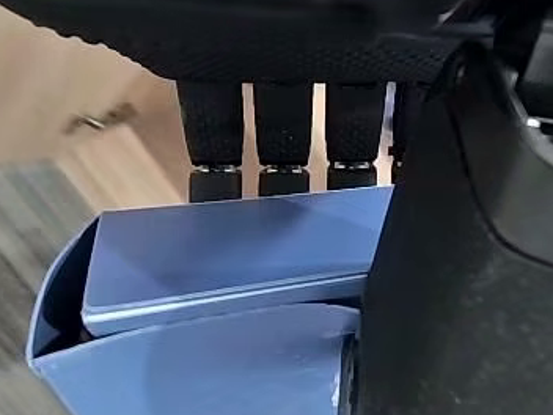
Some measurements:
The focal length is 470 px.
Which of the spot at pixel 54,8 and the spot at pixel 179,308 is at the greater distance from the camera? spot at pixel 179,308
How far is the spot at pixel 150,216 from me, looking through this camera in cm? 12.1
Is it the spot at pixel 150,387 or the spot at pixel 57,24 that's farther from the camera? spot at pixel 150,387
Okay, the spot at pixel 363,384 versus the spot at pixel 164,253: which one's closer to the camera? spot at pixel 363,384
